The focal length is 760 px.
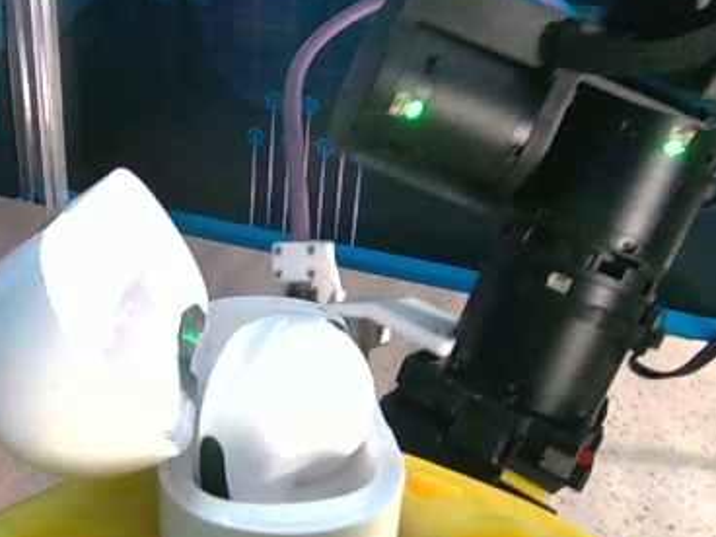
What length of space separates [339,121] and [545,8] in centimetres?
7.3

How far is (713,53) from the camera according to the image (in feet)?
0.723

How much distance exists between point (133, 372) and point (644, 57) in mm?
208

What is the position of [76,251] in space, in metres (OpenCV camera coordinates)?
(-0.025, -0.001, 0.065)

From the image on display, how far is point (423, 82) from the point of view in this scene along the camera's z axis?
231 millimetres

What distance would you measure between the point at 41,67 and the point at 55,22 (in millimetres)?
49

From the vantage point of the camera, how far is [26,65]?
2.448ft

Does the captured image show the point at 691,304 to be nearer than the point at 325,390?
No

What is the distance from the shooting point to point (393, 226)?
0.744 meters

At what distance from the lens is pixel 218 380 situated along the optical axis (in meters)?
0.068

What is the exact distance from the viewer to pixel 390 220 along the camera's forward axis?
0.743 meters

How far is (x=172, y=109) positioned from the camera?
0.762m

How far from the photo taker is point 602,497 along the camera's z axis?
459 mm

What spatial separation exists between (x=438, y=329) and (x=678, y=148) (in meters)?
0.099

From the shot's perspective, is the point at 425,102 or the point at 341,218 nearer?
the point at 425,102

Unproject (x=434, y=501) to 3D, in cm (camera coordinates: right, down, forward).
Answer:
(0.7, 2.2, 7.6)

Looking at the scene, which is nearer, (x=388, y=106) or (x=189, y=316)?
(x=189, y=316)

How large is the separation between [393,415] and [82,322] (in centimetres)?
20.2

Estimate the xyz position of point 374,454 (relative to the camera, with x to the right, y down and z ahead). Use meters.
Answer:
(0.001, 0.016, 0.069)

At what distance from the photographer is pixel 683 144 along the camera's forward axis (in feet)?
0.809

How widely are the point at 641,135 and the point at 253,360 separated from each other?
0.681ft

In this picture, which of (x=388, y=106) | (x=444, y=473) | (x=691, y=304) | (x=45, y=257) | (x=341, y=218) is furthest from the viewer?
(x=341, y=218)

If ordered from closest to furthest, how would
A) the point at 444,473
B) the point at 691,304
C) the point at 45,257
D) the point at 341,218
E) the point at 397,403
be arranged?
the point at 45,257 → the point at 444,473 → the point at 397,403 → the point at 691,304 → the point at 341,218
